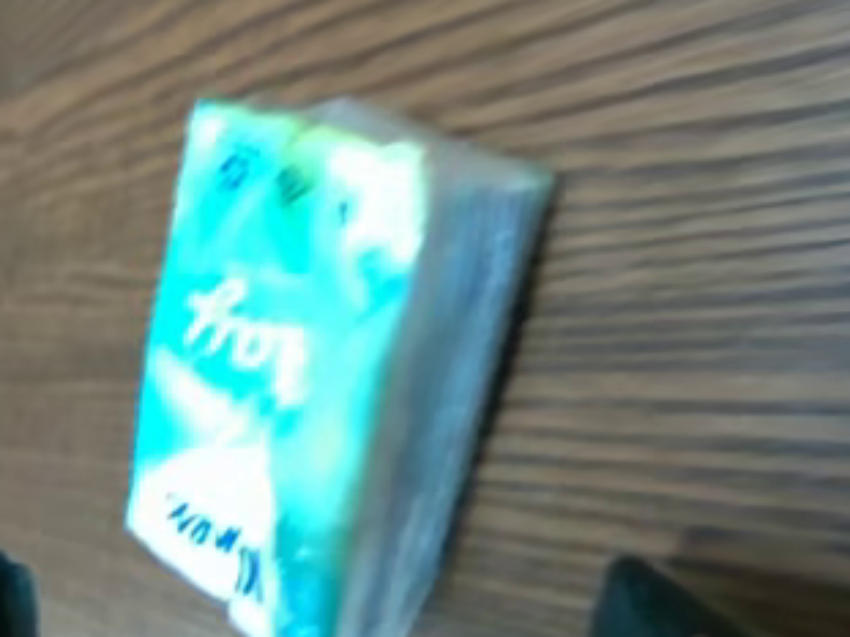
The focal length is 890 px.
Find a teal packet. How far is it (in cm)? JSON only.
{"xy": [353, 225], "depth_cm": 10.6}
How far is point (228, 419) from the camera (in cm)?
12.2
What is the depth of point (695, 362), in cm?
10.6
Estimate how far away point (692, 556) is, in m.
0.107
